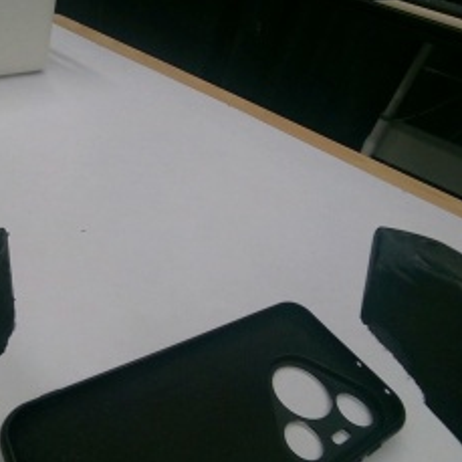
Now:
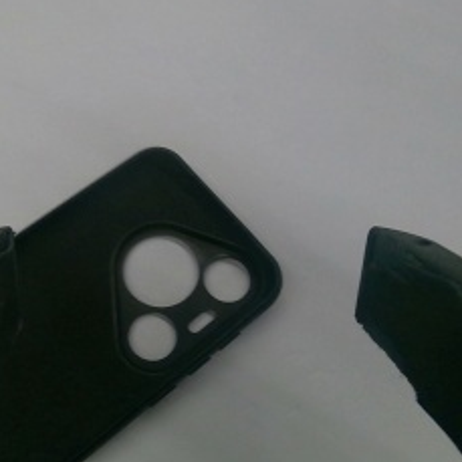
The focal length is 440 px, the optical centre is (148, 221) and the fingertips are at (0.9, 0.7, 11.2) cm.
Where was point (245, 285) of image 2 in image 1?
[369, 416]
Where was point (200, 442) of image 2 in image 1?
out of view
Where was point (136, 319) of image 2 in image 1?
[287, 423]
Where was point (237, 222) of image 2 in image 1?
[361, 365]
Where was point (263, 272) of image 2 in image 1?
[385, 408]
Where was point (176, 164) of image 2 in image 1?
[308, 316]
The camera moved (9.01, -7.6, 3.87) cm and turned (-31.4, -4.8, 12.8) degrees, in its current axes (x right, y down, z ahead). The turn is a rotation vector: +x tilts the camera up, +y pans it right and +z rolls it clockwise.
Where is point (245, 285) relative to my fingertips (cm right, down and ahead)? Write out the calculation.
Same point in image 1: (369, 416)
Lens distortion: small
Without the rotation = (369, 416) rotated by (31.4, 4.8, -12.8) degrees = (415, 111)
Shift in y = 111 - 285 = -174 px
Pixels from centre = 111 - 221 = -110 px
Depth = (focal length * move down - pixels from centre * move ahead) / shift = (440 * (-7.6) - (-110) * 3.87) / (-174) = (-3344 - (-425.7)) / (-174) = -2918.3 / (-174) = 16.8 cm
Right of the camera = (x - centre x) * depth / focal length = (245 - 148) * 16.8 / 440 = 3.7 cm
Down from the camera = (y - centre y) * depth / focal length = (285 - 221) * 16.8 / 440 = 2.4 cm
Offset = (right, down, depth) - fingertips = (3.7, 2.4, 16.8) - (0.9, 0.7, 11.2) = (2.8, 1.7, 5.6) cm
Between the fingers? no
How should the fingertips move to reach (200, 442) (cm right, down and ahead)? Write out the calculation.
Same point in image 1: out of view, so can't triangulate
Estimated depth ~ 15.0 cm
Right of the camera = (x - centre x) * depth / focal length = (200 - 148) * 15.0 / 440 = 1.8 cm
Down from the camera = (y - centre y) * depth / focal length = (442 - 221) * 15.0 / 440 = 7.5 cm
Offset = (right, down, depth) - fingertips = (1.8, 7.5, 15.0) - (0.9, 0.7, 11.2) = (0.9, 6.8, 3.8) cm
Between the fingers? no
